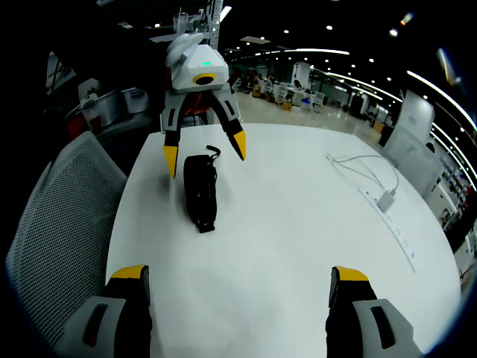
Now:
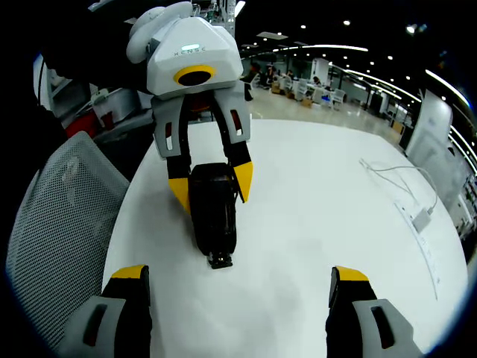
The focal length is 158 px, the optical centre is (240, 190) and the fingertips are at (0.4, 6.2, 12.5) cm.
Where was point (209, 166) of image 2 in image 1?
[197, 156]
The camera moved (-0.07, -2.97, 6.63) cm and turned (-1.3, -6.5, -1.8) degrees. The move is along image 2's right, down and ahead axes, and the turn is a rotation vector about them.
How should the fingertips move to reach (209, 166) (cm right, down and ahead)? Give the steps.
In image 1: (197, 156)
Lens distortion: small
With the camera's turn undone = (197, 156) rotated by (1.3, 6.5, 1.8) degrees = (217, 152)
Disparity in y = 152 − 166 = -14 px
Pixels from centre = 152 − 190 = -38 px
Depth = (focal length × move down − pixels from centre × move ahead) ÷ disparity = (158 × (-2.97) − (-38) × 6.63) ÷ (-14) = (-469.26 − (-251.94)) ÷ (-14) = -217.32 ÷ (-14) = 15.5 cm
Right of the camera = (x − centre x) × depth ÷ focal length = (209 − 240) × 15.5 ÷ 158 = -3.0 cm
Down from the camera = (y − centre y) × depth ÷ focal length = (166 − 190) × 15.5 ÷ 158 = -2.4 cm
From the fingertips = (right, down, depth) − fingertips = (-3.0, -2.4, 15.5) − (0.4, 6.2, 12.5) = (-3.4, -8.6, 3.0) cm
Between the fingers? no
